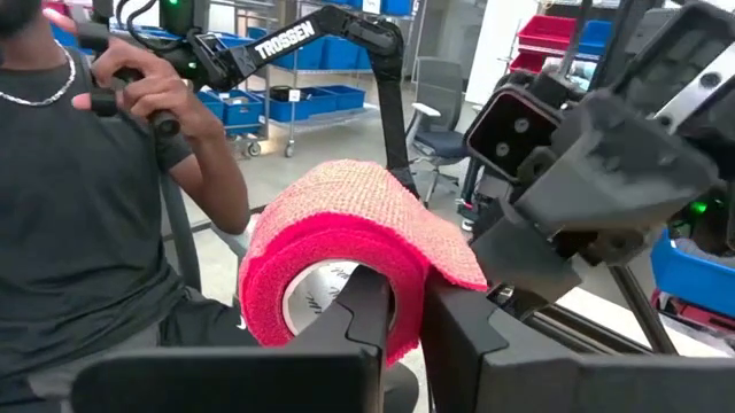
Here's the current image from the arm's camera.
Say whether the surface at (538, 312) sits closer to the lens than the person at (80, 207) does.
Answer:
Nope
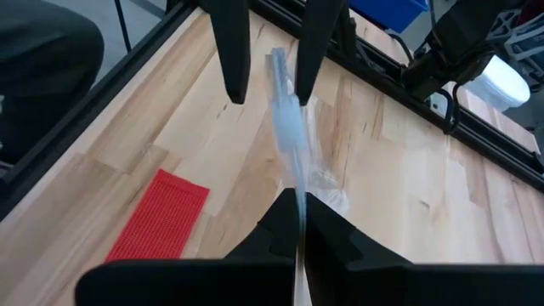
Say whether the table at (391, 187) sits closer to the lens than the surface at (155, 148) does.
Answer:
Nope
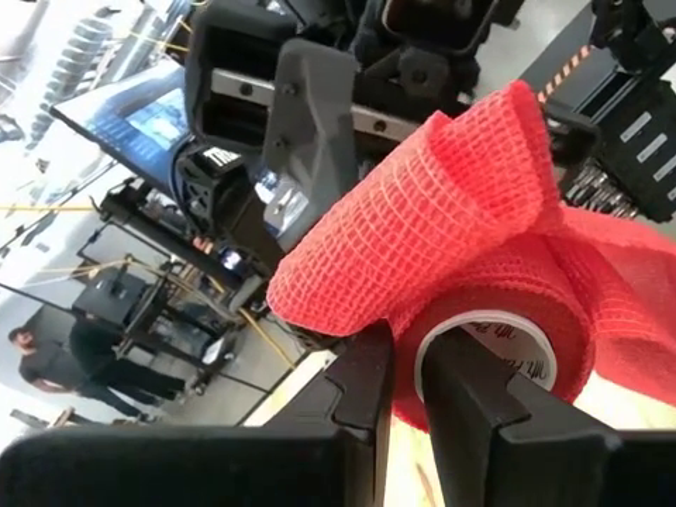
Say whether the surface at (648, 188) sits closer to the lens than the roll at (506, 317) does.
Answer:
Nope
